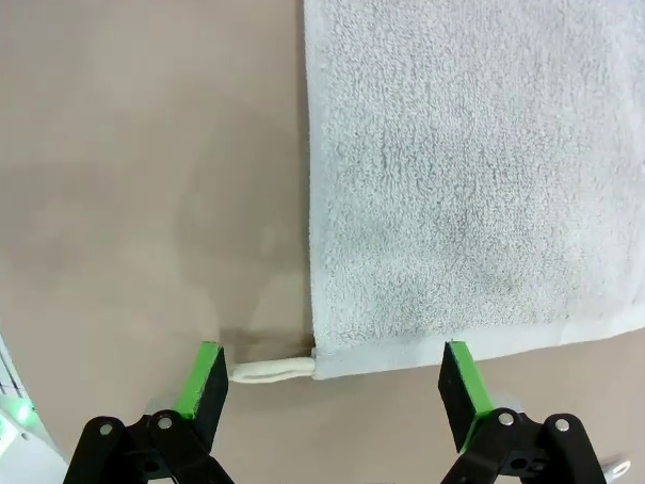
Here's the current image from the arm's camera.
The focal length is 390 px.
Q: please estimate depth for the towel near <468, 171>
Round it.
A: 5 in
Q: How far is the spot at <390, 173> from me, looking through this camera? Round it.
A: 5 in
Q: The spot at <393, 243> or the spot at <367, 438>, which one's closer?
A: the spot at <393, 243>
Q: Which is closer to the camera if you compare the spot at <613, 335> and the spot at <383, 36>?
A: the spot at <383, 36>
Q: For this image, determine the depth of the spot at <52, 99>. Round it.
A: 4 in
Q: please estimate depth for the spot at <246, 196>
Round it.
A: 5 in
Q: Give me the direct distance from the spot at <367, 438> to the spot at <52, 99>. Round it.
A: 8 in
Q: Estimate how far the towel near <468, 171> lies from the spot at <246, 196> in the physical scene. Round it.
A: 3 in
